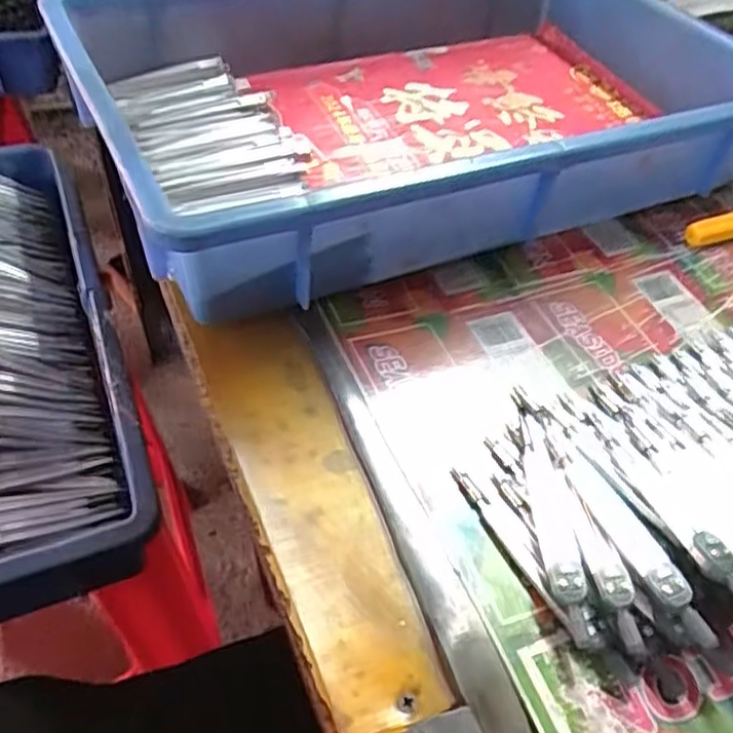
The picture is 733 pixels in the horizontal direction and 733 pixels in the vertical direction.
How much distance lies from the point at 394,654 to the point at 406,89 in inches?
16.75

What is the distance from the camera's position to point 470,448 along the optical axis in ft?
1.12

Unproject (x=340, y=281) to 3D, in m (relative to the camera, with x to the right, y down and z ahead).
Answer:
(-0.014, -0.047, 0.403)

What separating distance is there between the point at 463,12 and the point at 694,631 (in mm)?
554

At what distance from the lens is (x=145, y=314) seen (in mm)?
1276

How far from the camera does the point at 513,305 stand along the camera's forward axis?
41.2cm

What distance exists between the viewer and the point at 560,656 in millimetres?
277

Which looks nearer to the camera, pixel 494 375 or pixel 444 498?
pixel 444 498

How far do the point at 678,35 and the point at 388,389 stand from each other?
1.207 ft

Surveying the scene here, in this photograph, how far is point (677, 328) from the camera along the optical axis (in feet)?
1.34

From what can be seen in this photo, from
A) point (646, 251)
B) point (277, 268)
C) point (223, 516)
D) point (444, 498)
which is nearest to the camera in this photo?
point (444, 498)

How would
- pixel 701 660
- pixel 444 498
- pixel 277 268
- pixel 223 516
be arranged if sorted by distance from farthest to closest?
pixel 223 516, pixel 277 268, pixel 444 498, pixel 701 660

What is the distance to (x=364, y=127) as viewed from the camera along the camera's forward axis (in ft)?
1.73

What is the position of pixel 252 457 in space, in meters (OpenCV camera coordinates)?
(-0.052, 0.041, 0.333)

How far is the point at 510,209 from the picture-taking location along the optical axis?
1.322ft

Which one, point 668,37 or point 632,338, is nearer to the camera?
point 632,338

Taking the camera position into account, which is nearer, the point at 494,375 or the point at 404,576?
the point at 404,576

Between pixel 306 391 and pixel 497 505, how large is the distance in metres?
0.11

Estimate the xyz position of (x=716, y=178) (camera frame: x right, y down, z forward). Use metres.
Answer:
(0.237, -0.128, 0.481)

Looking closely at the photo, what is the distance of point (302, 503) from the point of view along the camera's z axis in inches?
12.52

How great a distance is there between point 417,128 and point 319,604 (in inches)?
14.10

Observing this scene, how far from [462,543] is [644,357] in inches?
6.34

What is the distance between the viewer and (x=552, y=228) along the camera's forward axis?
0.45 m
